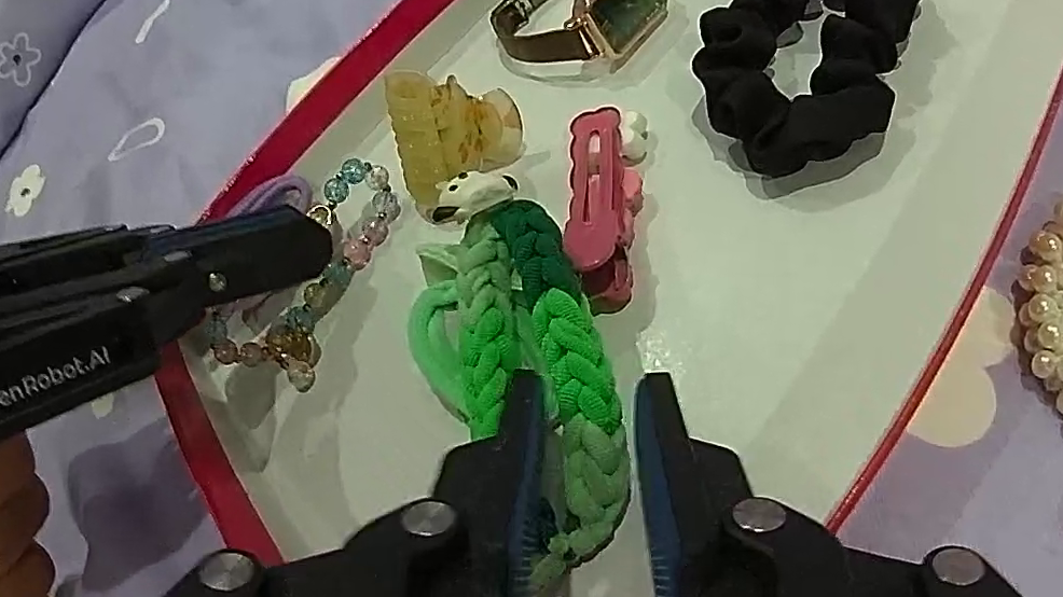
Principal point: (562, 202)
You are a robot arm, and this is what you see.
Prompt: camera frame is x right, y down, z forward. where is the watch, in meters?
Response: (0.013, -0.067, 0.201)

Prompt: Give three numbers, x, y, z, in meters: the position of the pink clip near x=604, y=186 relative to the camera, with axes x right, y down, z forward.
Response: (0.006, -0.008, 0.167)

